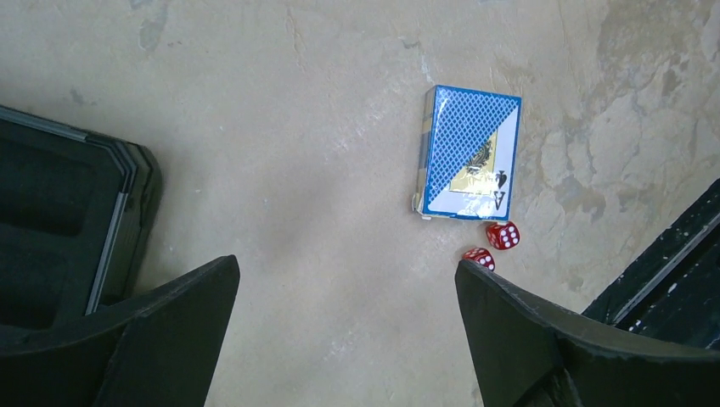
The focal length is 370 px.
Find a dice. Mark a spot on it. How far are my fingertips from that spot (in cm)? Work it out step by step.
Where the fingertips would meet: pixel (346, 265), depth ≈ 14.8 cm
Dice: pixel (503, 235), depth ≈ 26.9 cm
Ahead = object depth - fingertip depth = 26.9 - 14.8 = 12.1 cm
Right of the fingertips ≈ 11.0 cm
Down from the fingertips ≈ -0.2 cm
Straight-line distance = √(ahead² + right² + down²) = √(12.1² + 11.0² + (-0.2)²) = 16.4 cm
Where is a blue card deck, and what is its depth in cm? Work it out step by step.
Pixel: (469, 157)
Edge pixels: (459, 218), (473, 90)
Apparent size = √((473 - 459)² + (218 - 90)²) = 129 px
True size ≈ 9.0 cm
Distance = focal length · true size / apparent size = 370 · 9.0 / 129 = 25.8 cm
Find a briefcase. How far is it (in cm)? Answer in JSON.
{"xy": [68, 230], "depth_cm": 20.2}
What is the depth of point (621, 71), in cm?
29.5
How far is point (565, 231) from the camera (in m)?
0.296
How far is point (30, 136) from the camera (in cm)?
18.8
